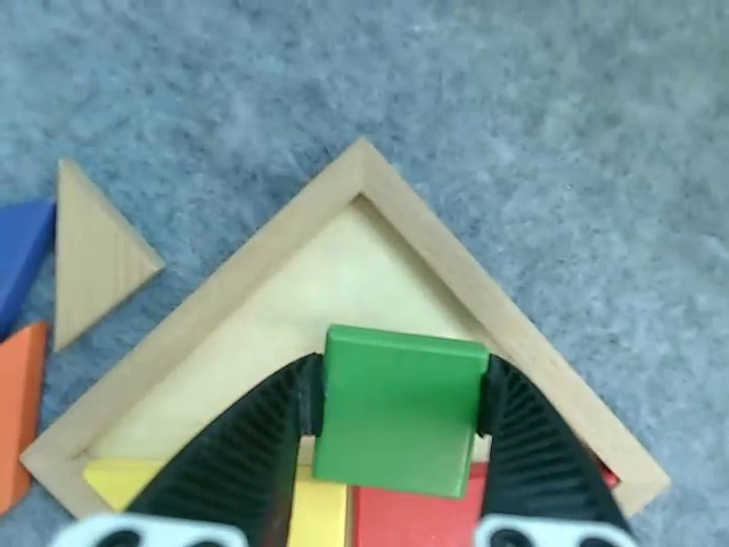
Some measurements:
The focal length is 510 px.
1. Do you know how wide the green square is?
Roughly 1.4 inches.
